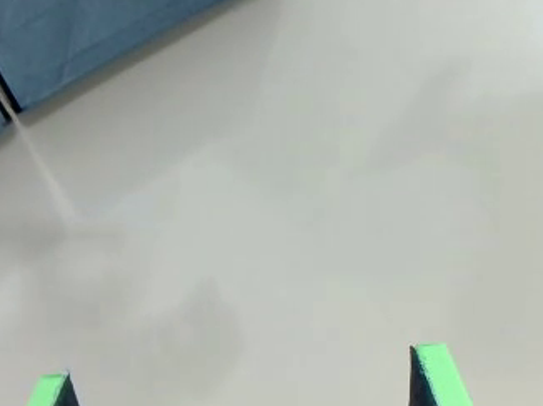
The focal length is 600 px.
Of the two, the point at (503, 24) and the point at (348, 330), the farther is the point at (503, 24).
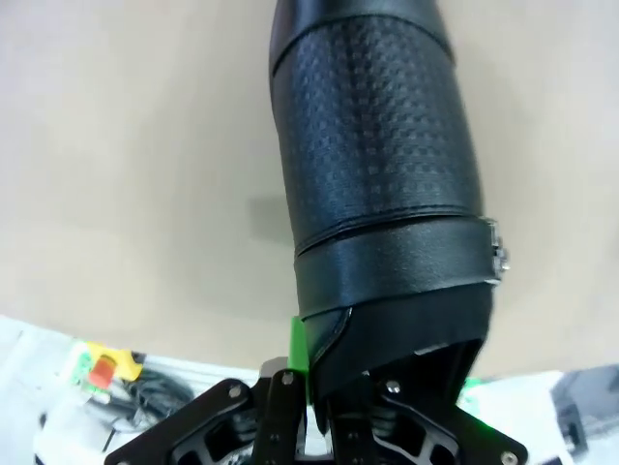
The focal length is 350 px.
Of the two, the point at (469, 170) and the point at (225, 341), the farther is the point at (225, 341).
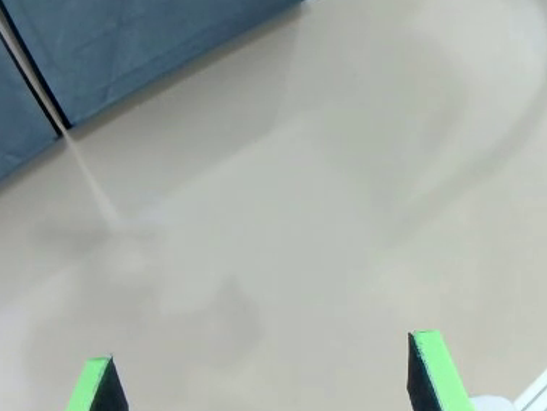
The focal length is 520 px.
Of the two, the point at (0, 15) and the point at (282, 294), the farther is the point at (282, 294).
